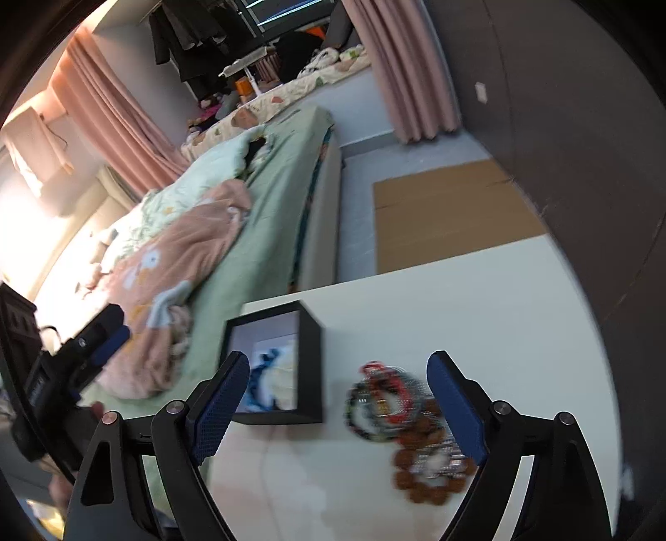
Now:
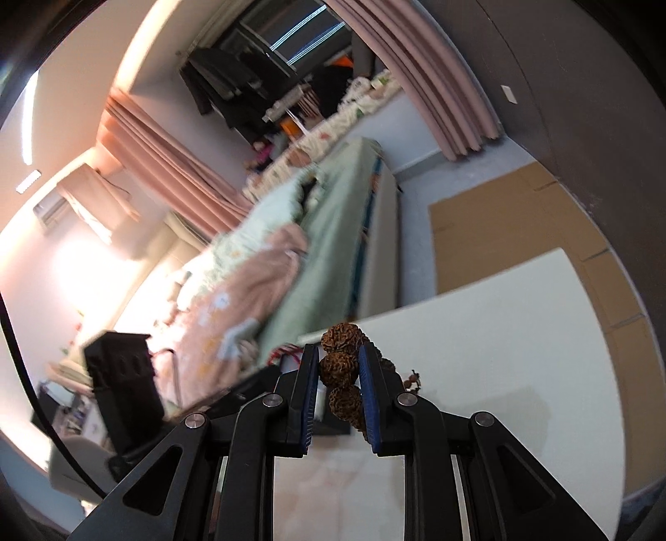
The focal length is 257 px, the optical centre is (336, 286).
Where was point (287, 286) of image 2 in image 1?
[227, 246]
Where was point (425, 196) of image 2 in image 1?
[370, 173]
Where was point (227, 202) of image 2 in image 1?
[164, 158]
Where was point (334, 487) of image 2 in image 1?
[311, 486]
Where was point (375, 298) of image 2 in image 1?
[316, 267]
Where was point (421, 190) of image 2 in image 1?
[366, 167]
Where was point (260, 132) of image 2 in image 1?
[211, 90]
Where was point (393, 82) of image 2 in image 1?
[363, 58]
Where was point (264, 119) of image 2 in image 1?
[220, 75]
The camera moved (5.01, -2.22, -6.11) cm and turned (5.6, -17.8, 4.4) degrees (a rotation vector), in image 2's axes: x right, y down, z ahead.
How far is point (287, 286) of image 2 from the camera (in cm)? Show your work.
Same point in image 1: (227, 246)
Lens distortion: too large to triangulate
Estimated depth ≈ 63.4 cm
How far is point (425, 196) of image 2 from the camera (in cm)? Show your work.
Same point in image 1: (370, 173)
Lens distortion: too large to triangulate
Estimated depth ≈ 135.4 cm
